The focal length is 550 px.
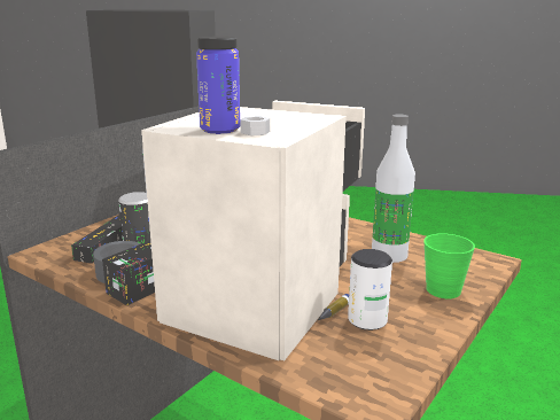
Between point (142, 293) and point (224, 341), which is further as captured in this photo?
point (142, 293)

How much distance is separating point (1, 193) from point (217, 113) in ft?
2.02

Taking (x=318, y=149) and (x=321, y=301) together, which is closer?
(x=318, y=149)

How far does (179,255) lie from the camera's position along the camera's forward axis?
86.9cm

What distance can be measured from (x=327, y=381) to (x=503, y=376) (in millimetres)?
1336

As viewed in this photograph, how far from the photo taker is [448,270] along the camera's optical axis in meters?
1.00

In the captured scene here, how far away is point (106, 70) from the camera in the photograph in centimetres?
256.5

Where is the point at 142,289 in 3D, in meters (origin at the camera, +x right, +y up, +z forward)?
(-0.253, -0.147, 1.010)

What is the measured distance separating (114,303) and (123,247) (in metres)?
0.17

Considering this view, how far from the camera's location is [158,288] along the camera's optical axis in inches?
35.99

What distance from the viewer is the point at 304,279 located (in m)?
0.87

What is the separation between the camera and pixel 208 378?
187.5 centimetres

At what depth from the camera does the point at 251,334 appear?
0.85 meters

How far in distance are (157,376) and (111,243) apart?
703 millimetres

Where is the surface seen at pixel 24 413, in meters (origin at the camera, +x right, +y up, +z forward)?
(-0.797, -0.636, 1.700)

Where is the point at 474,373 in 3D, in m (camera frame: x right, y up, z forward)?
(0.662, -0.557, 1.922)

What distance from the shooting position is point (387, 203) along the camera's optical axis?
1122mm

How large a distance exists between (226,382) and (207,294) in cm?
108.3

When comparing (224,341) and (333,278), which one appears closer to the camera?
(224,341)

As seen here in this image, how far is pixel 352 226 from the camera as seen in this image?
52.84 inches

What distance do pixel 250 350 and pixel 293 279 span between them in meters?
0.14
